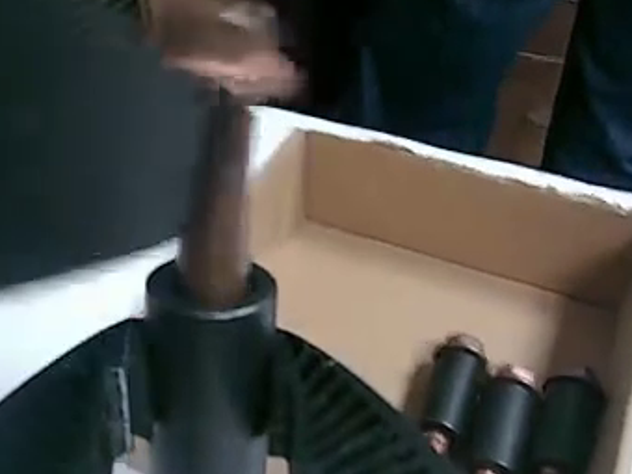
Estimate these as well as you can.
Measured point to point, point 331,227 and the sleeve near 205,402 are 27.8 cm apart.
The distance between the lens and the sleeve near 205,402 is 12.8 cm.
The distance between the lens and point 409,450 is 10.6 cm.
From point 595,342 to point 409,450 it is 26.9 cm.
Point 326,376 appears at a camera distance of 12.5 cm.
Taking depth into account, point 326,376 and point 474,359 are 20.5 cm apart.
